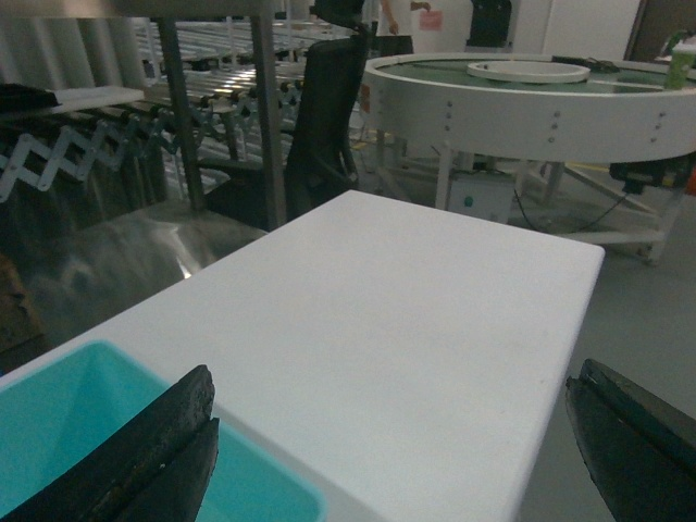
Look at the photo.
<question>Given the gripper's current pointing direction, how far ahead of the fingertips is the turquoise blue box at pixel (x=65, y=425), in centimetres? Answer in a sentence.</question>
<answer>Only counting the approach direction, the turquoise blue box at pixel (x=65, y=425) is forward of the fingertip plane by 15.4 cm.</answer>
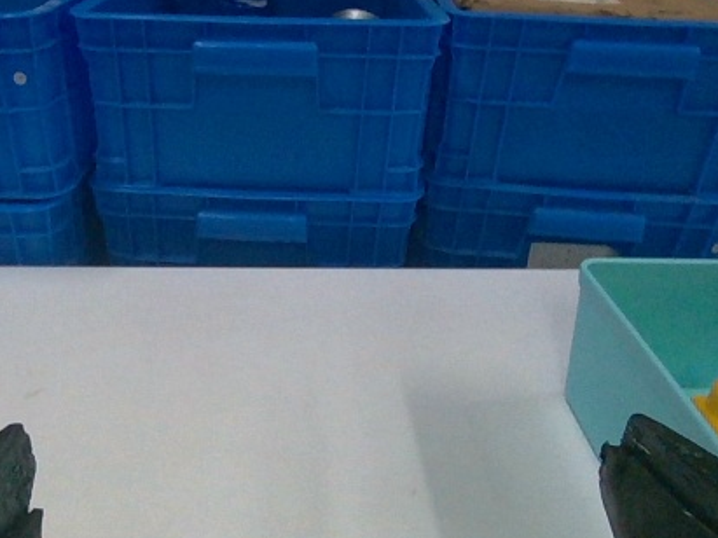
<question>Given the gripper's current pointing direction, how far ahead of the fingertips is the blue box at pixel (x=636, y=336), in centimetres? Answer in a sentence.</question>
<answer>Only counting the approach direction, the blue box at pixel (x=636, y=336) is forward of the fingertip plane by 22.7 cm.</answer>
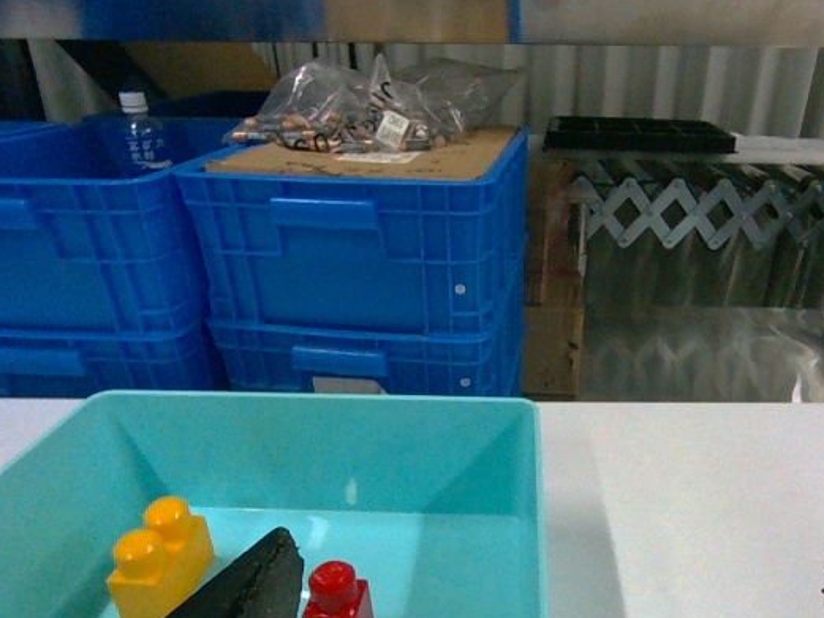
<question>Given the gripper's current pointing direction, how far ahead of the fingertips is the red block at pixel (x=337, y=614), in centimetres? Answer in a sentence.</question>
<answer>Only counting the approach direction, the red block at pixel (x=337, y=614) is forward of the fingertip plane by 16.5 cm.</answer>
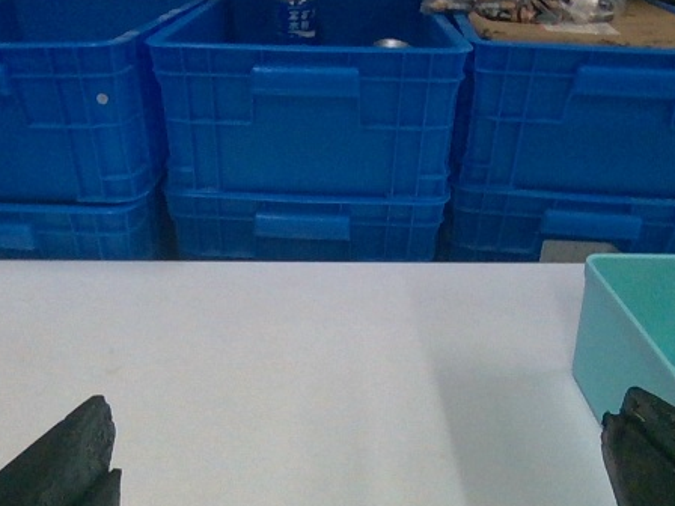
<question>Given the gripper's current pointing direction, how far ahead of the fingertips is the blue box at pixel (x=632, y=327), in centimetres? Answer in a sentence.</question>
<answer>Only counting the approach direction, the blue box at pixel (x=632, y=327) is forward of the fingertip plane by 22.5 cm.</answer>
